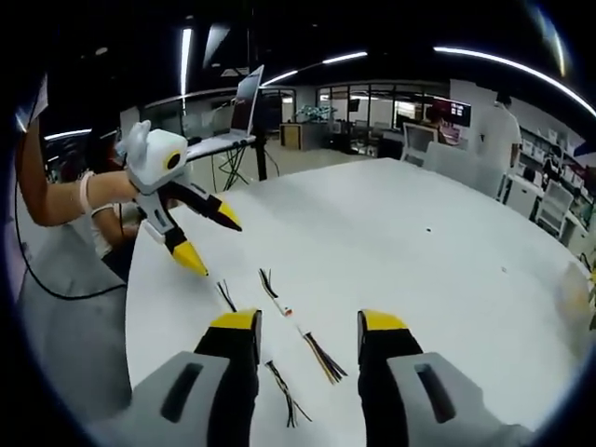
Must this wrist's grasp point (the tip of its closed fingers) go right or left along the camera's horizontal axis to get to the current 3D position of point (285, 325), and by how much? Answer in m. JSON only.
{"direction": "left", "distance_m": 0.034}

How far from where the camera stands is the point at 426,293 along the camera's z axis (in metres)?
0.235

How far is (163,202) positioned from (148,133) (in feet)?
0.310

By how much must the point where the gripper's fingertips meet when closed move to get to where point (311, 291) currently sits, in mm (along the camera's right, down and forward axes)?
(-3, 33, 128)

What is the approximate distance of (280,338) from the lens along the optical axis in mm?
196

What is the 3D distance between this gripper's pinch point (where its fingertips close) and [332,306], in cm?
11.8

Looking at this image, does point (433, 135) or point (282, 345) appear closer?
point (282, 345)

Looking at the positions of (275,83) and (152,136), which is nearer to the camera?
(152,136)

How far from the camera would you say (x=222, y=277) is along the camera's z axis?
0.275 metres

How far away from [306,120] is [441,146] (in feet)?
16.101

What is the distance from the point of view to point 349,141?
14.775 ft

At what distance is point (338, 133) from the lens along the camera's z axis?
4691 millimetres

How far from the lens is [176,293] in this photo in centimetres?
24.0

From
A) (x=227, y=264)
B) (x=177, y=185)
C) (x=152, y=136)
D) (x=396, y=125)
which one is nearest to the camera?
(x=152, y=136)

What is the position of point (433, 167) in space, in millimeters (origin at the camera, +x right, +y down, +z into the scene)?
(658, -304, 821)

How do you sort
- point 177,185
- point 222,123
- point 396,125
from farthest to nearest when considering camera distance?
1. point 222,123
2. point 396,125
3. point 177,185

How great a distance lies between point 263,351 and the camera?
0.180 m

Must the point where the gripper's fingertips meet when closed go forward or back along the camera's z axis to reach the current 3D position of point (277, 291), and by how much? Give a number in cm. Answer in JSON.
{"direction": "forward", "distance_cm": 13.0}

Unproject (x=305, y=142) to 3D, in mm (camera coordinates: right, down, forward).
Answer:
(22, -2046, 4529)

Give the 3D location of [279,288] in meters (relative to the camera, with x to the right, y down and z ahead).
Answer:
(-0.035, 0.086, 0.262)

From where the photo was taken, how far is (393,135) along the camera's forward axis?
359.7 centimetres

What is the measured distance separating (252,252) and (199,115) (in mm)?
5780

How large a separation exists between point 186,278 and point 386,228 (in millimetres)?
385

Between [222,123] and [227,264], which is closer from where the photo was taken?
[227,264]

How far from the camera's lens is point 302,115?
4965mm

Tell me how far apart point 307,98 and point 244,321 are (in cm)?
644.4

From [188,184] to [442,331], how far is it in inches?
15.42
